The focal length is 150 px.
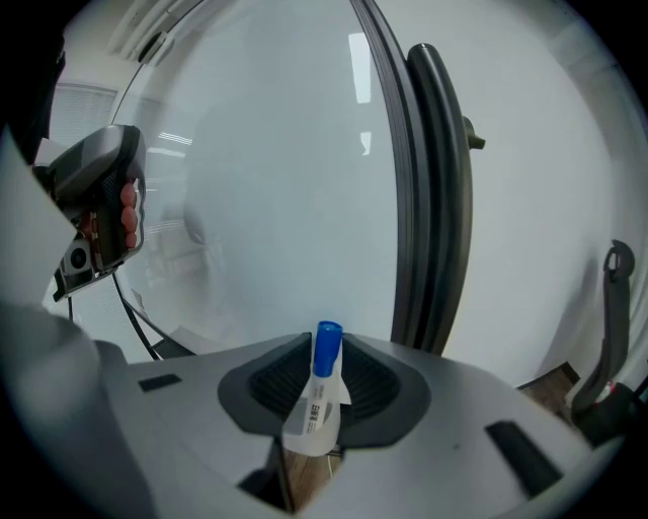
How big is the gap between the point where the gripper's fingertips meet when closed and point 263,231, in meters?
0.085

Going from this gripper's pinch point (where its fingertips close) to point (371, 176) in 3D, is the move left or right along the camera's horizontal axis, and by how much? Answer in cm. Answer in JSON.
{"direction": "right", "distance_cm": 3.6}

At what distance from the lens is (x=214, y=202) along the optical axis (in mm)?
116

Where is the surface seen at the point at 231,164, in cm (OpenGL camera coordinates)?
(-7.9, 7.9, -10.5)

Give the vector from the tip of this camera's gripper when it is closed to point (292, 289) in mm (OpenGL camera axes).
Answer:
(-20, 28, -14)

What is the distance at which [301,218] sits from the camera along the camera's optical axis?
4.12 inches

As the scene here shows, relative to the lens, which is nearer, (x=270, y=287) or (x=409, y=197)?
(x=409, y=197)

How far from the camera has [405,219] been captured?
0.087 metres

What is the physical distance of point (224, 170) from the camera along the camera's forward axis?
10.7cm

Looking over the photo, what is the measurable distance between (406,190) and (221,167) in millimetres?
147

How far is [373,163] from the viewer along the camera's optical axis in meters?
0.087

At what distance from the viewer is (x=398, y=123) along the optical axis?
0.069m

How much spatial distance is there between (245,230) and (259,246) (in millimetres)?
19

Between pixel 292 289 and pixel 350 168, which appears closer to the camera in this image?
pixel 350 168

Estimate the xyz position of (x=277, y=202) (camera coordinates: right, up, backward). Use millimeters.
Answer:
(-35, 41, -105)

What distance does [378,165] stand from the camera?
0.086 m

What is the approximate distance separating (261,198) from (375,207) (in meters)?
0.083

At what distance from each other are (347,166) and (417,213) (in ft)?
0.175

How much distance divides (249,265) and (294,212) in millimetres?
61

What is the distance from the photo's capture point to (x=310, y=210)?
0.102 metres

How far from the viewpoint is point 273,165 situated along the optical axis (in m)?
0.099

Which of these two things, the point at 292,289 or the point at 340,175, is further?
the point at 292,289

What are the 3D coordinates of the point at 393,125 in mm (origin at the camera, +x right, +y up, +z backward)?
(41, 81, -71)
